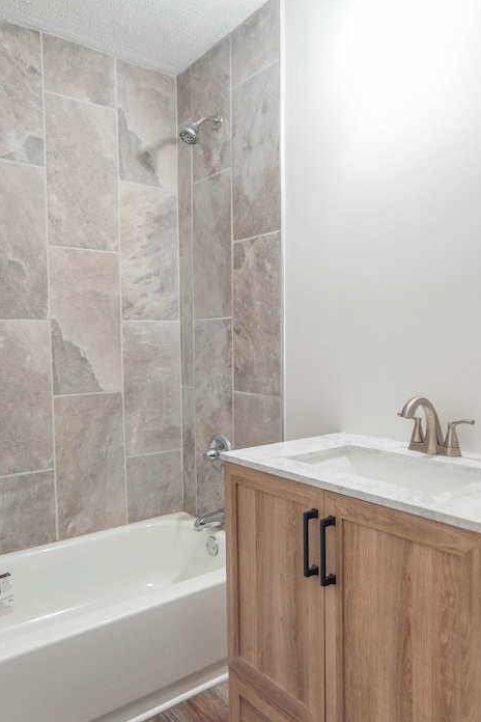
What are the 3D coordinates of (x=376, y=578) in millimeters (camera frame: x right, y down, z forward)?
(278, 442, 1067)

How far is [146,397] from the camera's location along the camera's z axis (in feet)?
8.33

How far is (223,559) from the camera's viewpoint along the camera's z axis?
226 cm

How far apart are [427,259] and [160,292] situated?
141cm

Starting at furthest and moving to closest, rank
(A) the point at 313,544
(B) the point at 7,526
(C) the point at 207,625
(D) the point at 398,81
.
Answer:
(B) the point at 7,526, (C) the point at 207,625, (D) the point at 398,81, (A) the point at 313,544

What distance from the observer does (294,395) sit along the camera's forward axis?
197 centimetres

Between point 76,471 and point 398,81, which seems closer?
point 398,81

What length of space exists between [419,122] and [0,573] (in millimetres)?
2154

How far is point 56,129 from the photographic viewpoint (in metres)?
2.25

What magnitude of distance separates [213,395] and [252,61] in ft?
4.46

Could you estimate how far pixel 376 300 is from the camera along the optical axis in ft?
5.40

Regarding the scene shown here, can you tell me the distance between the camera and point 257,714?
1.41 meters

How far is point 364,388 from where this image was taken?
169 centimetres

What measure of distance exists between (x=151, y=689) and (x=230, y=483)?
825 mm

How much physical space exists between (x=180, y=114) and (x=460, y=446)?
2005 mm

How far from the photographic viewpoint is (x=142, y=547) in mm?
2453

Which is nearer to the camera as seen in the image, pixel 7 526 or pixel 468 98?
pixel 468 98

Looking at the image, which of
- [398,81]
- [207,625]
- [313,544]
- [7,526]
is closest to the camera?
[313,544]

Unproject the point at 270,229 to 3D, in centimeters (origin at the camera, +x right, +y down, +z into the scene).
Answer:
(11, -50, 204)

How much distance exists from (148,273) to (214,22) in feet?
3.44

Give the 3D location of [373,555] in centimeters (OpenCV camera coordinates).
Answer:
(27, 40, 107)

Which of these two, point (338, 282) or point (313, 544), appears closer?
point (313, 544)

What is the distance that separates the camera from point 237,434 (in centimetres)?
226
